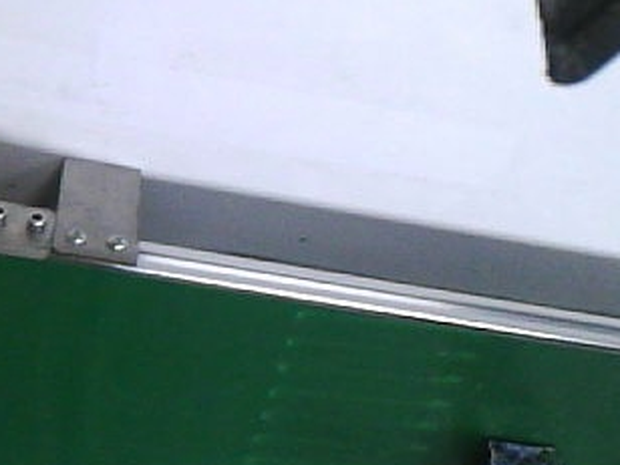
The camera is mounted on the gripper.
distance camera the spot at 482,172 ~17.8 inches
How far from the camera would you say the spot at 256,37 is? ~15.8 inches
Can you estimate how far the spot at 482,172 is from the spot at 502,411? ~4.2 inches
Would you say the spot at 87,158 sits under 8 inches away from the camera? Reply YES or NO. NO
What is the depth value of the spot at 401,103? ~16.8 inches
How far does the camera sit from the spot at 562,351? ~16.6 inches
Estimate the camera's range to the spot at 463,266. ~19.0 inches
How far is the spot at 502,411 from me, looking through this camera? ~17.2 inches
